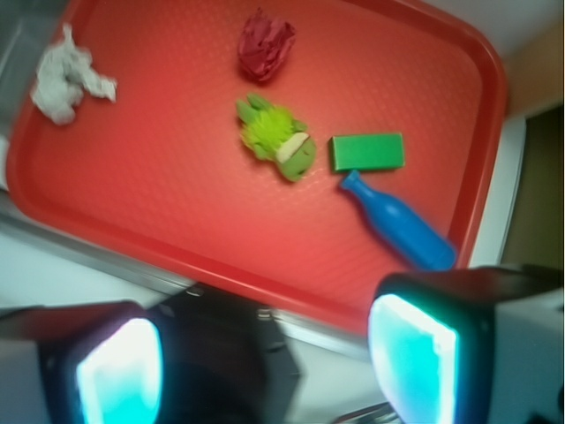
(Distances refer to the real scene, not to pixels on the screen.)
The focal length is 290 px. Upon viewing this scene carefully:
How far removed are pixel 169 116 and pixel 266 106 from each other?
0.296 feet

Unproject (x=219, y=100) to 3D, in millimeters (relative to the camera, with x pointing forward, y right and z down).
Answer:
(257, -44, -103)

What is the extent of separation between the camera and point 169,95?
0.255m

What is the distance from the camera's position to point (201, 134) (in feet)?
0.836

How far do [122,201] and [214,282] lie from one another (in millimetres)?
107

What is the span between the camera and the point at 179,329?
0.224 m

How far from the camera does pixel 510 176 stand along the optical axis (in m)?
0.269

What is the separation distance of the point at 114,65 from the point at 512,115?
370 millimetres

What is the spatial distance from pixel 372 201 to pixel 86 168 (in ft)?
0.807

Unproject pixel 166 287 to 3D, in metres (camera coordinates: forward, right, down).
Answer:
(0.250, -0.088, 0.062)

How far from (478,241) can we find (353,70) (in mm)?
198

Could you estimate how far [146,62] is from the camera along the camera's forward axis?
0.256 meters

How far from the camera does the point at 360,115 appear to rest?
0.860ft

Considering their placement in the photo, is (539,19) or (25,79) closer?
(539,19)

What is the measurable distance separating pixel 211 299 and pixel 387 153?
19.2 cm

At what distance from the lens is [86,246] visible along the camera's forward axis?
24.9 centimetres

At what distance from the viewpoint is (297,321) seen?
0.252 metres

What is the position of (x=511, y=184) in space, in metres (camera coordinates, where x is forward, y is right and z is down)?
(0.268, 0.239, -0.031)

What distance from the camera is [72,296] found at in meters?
0.247
